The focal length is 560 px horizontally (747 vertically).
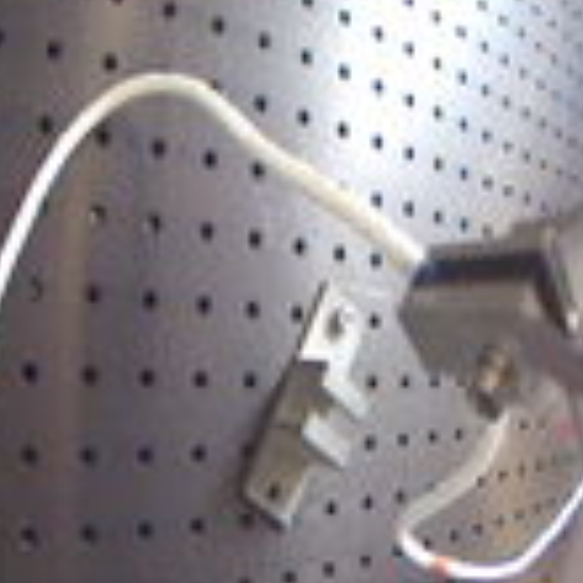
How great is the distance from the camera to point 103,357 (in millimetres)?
217

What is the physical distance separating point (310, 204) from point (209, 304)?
6.5 cm

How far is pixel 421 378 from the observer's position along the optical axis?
12.36 inches

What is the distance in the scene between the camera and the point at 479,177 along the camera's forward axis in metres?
0.349

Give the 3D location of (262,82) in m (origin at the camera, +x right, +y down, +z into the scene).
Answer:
(-0.014, -0.076, 0.261)

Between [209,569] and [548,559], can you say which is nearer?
[209,569]

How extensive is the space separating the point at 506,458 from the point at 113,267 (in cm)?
27.9

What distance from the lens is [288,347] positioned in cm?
26.5

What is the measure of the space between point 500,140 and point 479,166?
3.2cm

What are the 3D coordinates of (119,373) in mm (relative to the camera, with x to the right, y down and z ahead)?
(-70, 25, 220)

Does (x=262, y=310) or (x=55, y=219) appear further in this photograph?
(x=262, y=310)

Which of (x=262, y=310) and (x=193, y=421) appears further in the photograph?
(x=262, y=310)

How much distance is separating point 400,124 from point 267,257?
10.7cm

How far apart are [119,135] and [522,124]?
29.2cm

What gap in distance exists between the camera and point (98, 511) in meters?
0.212

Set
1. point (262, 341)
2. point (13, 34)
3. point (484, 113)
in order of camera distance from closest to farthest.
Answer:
point (13, 34) < point (262, 341) < point (484, 113)

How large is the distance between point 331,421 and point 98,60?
0.170 meters

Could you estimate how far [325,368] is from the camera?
0.799 feet

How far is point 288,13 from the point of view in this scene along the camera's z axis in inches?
10.64

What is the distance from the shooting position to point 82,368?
21.2 cm

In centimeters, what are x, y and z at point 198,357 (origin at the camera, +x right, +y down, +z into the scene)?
(-4.0, 2.2, 24.0)

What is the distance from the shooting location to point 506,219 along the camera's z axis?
365mm

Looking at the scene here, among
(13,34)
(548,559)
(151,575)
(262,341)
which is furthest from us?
(548,559)
